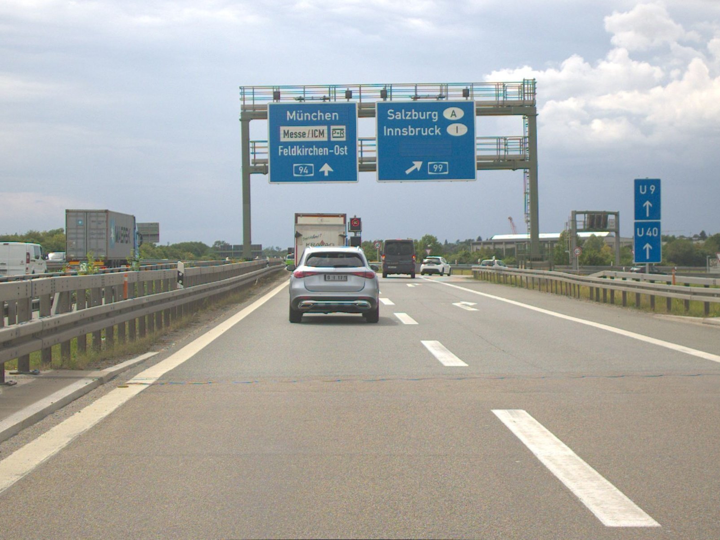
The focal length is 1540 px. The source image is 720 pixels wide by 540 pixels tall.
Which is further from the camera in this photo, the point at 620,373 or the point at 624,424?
the point at 620,373

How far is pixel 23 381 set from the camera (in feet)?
52.4

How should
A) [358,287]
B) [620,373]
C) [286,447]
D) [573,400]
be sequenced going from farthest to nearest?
[358,287]
[620,373]
[573,400]
[286,447]

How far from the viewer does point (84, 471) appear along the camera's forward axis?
10.5m

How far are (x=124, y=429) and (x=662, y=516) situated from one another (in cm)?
531

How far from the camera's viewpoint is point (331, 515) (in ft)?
28.7

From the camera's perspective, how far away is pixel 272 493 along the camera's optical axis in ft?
31.0

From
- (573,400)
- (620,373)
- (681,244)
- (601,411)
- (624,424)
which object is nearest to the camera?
(624,424)

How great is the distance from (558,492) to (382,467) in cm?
153

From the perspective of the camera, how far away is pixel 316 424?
13195mm

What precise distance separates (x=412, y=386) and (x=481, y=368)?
9.63 feet

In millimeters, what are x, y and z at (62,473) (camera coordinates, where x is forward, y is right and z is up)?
(10346, -2001, -1357)

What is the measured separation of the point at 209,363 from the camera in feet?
65.8

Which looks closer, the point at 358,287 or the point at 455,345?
the point at 455,345

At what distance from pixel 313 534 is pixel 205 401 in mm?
6969

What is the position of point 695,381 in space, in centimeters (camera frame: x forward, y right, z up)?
(1776, 385, -127)

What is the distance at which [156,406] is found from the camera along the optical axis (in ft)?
47.5

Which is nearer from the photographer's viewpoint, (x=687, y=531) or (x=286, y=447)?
(x=687, y=531)

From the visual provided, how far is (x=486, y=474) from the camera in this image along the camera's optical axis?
10368 mm

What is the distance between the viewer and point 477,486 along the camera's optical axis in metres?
9.88

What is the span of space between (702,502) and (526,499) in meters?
1.04

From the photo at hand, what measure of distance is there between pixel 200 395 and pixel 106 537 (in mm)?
7640

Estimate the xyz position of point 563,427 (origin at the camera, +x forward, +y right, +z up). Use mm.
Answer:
(12972, 1706, -1317)
